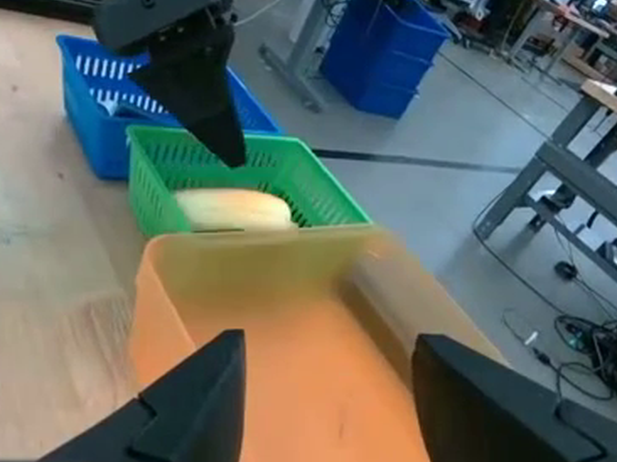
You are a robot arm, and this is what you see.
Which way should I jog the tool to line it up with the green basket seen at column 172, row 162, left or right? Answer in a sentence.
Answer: I'd say left.
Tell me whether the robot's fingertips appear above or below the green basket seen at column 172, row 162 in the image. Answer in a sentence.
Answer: The robot's fingertips appear below the green basket seen at column 172, row 162 in the image.
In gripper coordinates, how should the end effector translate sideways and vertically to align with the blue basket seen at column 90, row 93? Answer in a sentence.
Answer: Shift 136 mm left and 30 mm up.
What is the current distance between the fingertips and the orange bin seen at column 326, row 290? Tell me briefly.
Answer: 279 mm.
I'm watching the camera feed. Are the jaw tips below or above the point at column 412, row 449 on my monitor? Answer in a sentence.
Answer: In the image, the jaw tips are above the point at column 412, row 449.
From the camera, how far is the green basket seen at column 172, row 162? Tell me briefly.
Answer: Roughly 388 mm from the viewpoint.
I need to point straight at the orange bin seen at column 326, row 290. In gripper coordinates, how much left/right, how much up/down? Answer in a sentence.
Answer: Move 25 mm right and 103 mm down.
